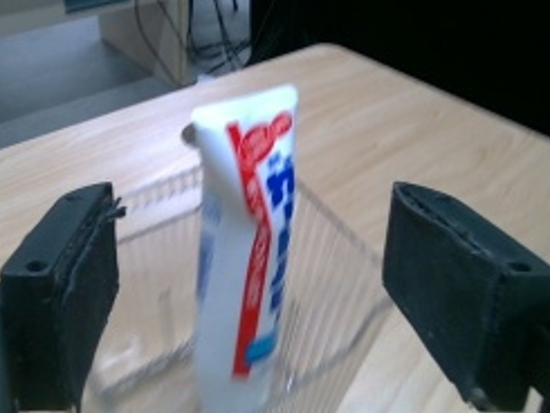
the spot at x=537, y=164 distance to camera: 447 mm
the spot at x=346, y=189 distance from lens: 394 mm
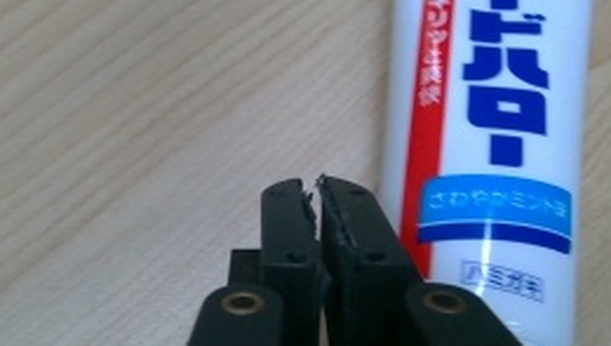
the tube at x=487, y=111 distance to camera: 124 mm
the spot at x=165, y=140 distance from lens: 144 mm
